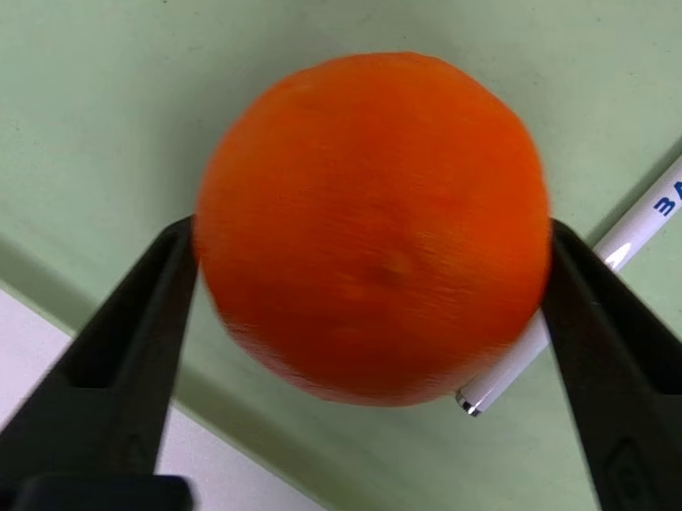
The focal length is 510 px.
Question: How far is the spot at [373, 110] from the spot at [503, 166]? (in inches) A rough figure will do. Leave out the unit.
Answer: 1

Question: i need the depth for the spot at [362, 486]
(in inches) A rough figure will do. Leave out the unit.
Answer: 7

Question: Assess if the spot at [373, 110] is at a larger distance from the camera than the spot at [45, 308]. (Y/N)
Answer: N

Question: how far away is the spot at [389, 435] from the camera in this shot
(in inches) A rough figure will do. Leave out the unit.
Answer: 7

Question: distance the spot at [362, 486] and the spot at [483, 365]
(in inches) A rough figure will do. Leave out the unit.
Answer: 4

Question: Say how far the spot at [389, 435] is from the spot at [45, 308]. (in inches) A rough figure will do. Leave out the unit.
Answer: 5

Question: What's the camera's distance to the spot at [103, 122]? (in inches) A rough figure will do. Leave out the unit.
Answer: 6

